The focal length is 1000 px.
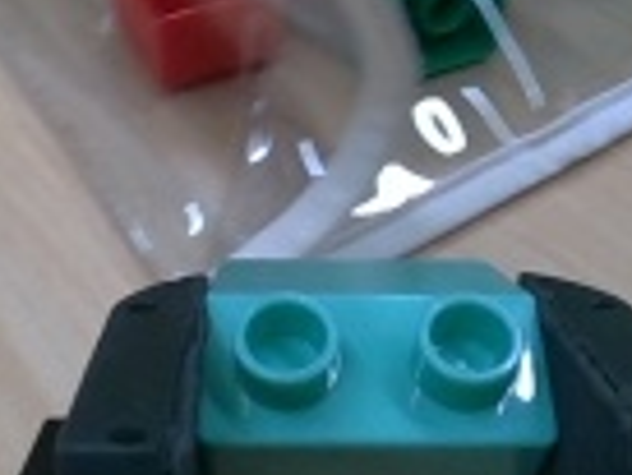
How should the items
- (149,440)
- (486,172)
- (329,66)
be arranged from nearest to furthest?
(149,440)
(486,172)
(329,66)

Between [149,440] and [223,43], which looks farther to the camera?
[223,43]

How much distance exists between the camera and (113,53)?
0.806 ft

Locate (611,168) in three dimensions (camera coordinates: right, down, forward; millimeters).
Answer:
(66, -15, 230)

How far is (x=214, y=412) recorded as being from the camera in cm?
8.7

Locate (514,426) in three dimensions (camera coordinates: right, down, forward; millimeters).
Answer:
(17, 17, 88)

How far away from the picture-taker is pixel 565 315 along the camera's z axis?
0.304ft

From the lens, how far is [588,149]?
0.749 feet

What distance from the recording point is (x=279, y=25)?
235 mm

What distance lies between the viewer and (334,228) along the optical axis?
0.182 metres

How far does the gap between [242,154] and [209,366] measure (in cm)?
13.9

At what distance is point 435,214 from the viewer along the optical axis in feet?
0.695

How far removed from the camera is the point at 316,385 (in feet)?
0.281

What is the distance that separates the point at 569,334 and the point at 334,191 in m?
0.093

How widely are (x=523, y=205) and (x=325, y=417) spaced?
0.142m

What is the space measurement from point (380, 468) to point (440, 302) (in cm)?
1.6

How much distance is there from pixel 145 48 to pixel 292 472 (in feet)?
0.544

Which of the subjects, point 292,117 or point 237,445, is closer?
point 237,445

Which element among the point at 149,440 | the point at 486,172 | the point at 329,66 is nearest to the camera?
the point at 149,440

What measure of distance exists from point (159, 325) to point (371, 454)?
0.073 feet

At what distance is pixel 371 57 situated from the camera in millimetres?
159

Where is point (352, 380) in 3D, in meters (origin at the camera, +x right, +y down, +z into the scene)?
(0.003, 0.013, 0.089)
